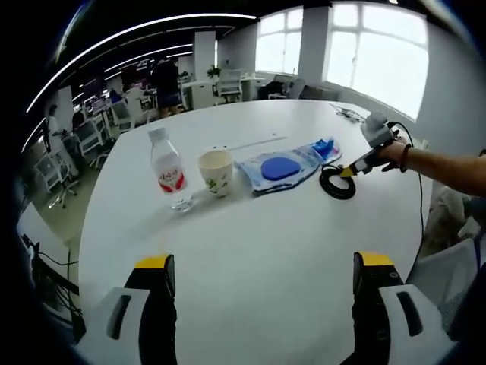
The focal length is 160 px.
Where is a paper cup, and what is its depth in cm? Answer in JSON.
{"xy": [216, 171], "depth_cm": 28.3}
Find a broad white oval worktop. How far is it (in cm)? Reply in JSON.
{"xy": [250, 228], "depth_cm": 28.3}
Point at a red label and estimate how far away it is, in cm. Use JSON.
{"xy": [171, 182], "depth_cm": 24.1}
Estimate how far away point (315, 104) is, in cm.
109.8
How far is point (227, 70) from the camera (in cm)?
244.9
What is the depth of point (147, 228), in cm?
26.2
